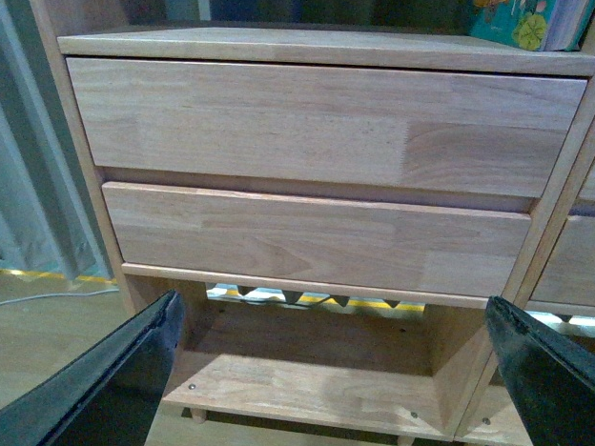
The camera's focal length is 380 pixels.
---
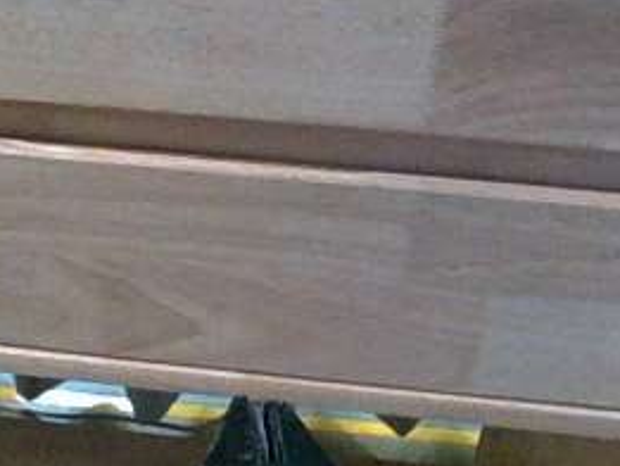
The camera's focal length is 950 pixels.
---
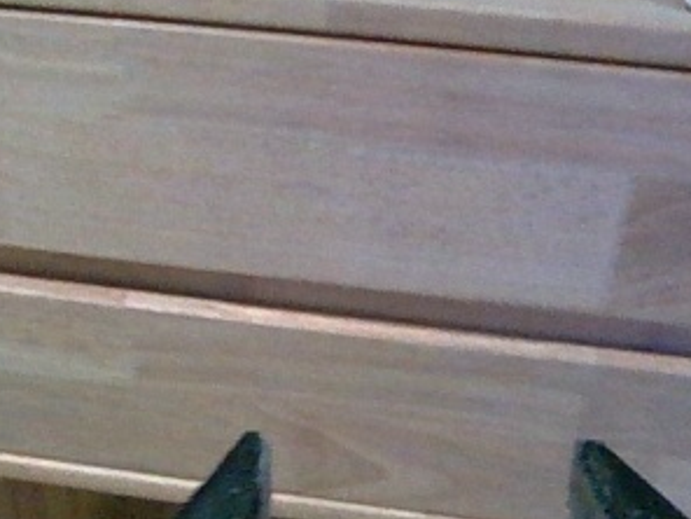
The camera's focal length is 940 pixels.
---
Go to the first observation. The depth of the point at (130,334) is 79 millimetres.
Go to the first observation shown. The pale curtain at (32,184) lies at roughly 1037 millimetres from the camera.
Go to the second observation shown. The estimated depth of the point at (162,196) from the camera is 475 millimetres.
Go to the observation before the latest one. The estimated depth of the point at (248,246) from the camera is 491 millimetres.
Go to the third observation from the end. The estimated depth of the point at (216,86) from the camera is 413 millimetres.
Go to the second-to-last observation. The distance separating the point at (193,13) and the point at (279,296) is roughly 160 millimetres.
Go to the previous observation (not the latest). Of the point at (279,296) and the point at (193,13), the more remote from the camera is the point at (279,296).
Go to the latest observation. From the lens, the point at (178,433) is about 553 millimetres away.
